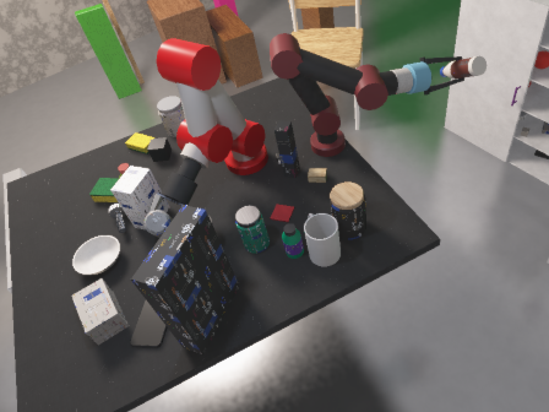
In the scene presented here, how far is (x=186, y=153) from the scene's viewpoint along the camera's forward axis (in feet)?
3.948

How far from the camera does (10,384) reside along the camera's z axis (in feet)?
6.624

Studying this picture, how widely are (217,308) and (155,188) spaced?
0.417 meters

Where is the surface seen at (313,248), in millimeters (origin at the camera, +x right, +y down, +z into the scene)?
(94, 102, 1077)

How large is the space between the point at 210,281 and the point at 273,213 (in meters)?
0.336

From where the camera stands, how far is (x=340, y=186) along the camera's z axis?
1.107m

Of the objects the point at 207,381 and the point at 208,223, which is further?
the point at 207,381

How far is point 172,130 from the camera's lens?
155.2cm

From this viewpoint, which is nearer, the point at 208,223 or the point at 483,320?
the point at 208,223

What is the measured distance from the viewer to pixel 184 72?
1.047 metres

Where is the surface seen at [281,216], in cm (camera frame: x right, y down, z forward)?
(2.0, 2.9, 125.0)

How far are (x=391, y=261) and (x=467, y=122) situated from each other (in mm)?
1658

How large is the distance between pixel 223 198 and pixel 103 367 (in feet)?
1.770

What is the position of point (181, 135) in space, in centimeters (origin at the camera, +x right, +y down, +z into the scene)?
(-24.7, -19.0, 122.5)

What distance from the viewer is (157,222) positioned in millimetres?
1140

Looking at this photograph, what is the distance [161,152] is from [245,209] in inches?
19.30

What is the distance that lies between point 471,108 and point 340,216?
164.1 cm

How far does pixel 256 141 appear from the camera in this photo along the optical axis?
4.398 feet

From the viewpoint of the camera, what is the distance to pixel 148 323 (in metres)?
1.097

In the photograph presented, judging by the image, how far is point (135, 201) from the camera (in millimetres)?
1208
